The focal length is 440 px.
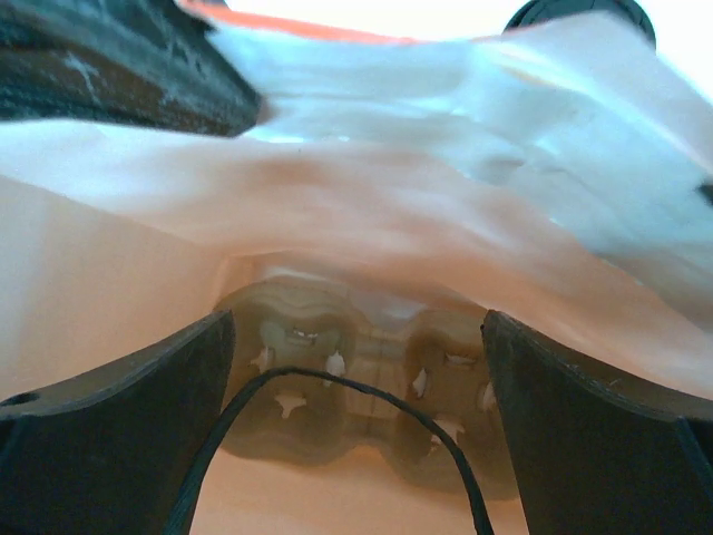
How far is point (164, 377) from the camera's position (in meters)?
0.097

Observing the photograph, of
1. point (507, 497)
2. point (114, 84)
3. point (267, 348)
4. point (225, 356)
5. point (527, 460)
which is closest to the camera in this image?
point (114, 84)

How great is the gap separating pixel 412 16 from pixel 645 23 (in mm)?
148

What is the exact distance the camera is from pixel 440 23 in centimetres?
30.9

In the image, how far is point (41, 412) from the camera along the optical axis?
0.065m

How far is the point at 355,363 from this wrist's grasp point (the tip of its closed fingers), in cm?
13.3

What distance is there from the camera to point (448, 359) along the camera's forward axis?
0.268 m

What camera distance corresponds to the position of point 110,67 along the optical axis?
0.054 meters

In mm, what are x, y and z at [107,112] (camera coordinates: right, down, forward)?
(-38, -24, 66)

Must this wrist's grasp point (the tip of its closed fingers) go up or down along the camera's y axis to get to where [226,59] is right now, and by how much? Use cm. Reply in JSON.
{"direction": "up", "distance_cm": 4.8}

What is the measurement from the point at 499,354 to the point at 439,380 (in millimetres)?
142

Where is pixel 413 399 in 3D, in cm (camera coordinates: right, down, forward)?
(3.6, 8.3, 27.0)

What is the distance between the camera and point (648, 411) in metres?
0.065

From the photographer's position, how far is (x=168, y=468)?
0.325 ft

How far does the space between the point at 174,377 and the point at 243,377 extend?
175 mm

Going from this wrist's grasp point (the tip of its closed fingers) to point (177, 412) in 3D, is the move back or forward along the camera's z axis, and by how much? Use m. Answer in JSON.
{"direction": "back", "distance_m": 0.046}

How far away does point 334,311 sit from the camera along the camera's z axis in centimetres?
27.4

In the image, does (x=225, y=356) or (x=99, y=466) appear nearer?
(x=99, y=466)

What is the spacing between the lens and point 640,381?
0.277 feet

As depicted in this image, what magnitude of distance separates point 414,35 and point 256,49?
0.937 ft

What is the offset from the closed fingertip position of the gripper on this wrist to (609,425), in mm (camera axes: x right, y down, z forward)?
(45, 11, -76)

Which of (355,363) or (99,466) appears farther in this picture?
(355,363)

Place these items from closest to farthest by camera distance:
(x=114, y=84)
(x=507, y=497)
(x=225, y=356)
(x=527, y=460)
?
1. (x=114, y=84)
2. (x=527, y=460)
3. (x=225, y=356)
4. (x=507, y=497)

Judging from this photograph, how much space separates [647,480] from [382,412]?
225 mm

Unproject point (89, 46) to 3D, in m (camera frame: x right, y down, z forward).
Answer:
(-0.030, -0.025, 0.049)

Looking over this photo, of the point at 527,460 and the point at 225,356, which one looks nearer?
the point at 527,460
